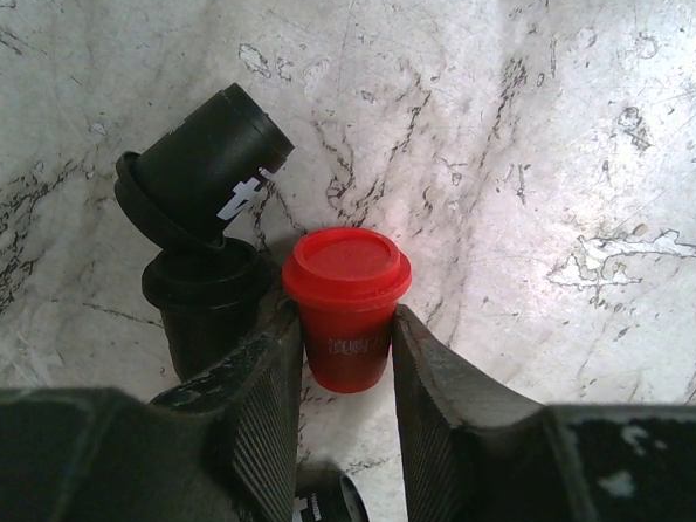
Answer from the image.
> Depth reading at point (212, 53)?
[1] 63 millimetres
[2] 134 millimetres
2
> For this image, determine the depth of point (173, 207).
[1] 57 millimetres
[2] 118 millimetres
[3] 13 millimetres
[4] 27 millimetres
2
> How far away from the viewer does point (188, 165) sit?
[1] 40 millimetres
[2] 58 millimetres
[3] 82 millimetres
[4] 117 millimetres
4
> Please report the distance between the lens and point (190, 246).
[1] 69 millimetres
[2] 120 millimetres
2
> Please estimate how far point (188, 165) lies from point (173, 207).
11 millimetres.
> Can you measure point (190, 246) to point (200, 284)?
10 millimetres.
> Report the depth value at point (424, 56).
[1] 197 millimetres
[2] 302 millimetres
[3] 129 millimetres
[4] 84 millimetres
3
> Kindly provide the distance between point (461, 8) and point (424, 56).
16 millimetres.
